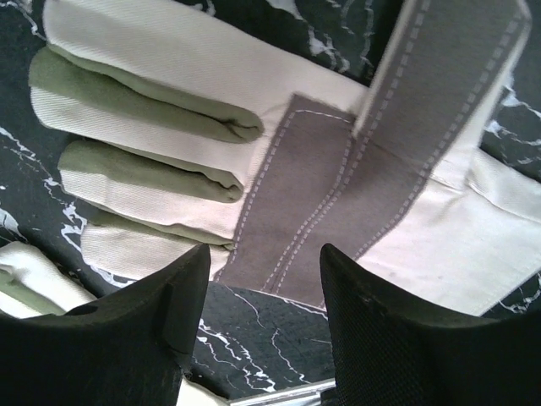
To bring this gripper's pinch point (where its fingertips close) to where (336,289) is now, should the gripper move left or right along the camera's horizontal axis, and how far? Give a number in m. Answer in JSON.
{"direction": "right", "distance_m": 0.025}

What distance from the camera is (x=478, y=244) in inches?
7.18

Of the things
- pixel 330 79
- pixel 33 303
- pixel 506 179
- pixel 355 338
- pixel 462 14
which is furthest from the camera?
pixel 33 303

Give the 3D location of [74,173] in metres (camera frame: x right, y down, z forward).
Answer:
(-0.093, -0.016, 0.156)

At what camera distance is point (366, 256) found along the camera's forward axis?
19.4 cm

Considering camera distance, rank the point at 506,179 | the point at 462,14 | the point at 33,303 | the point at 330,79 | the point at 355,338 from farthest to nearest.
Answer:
the point at 33,303 > the point at 506,179 > the point at 330,79 > the point at 462,14 > the point at 355,338

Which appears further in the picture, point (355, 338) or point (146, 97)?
point (146, 97)

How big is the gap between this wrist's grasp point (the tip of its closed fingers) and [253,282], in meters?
0.06

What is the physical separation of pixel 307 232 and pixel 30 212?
156mm

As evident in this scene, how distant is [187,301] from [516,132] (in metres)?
0.16

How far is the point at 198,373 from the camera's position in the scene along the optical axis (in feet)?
0.95

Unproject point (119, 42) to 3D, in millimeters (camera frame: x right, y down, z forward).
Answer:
(-54, -58, 117)

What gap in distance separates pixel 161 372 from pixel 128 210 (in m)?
0.10

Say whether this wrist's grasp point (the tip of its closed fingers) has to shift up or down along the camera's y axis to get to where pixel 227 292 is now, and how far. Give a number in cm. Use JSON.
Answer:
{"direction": "down", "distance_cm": 3.8}

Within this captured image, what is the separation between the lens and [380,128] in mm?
140

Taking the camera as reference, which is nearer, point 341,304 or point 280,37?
point 341,304

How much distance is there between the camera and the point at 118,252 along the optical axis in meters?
0.17

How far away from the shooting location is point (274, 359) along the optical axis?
27.4cm

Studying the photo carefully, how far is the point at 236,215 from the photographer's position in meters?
0.17

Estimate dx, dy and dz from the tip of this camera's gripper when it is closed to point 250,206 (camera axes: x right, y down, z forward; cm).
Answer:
(-0.8, -1.9, 2.1)

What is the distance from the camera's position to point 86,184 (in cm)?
15.8

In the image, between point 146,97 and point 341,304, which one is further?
point 146,97

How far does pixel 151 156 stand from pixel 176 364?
3.56 inches

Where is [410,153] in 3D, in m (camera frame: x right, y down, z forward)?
(0.061, -0.023, 0.144)

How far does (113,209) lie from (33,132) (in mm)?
51

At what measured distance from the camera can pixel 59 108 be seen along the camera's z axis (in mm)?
130

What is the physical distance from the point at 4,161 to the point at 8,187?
0.02 m
